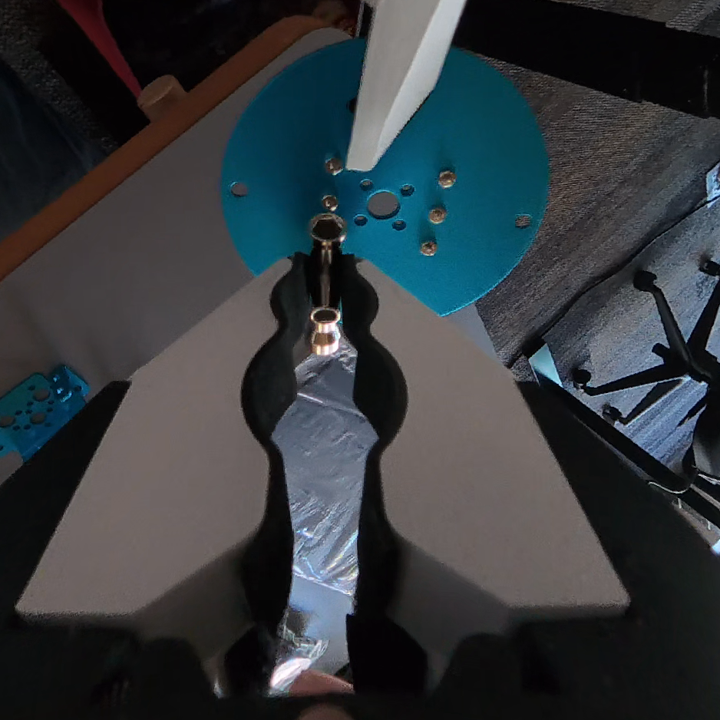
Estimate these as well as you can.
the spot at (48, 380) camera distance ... 300 mm.
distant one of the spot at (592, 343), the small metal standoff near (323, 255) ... The spot at (592, 343).
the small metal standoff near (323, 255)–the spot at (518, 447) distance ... 67 mm.
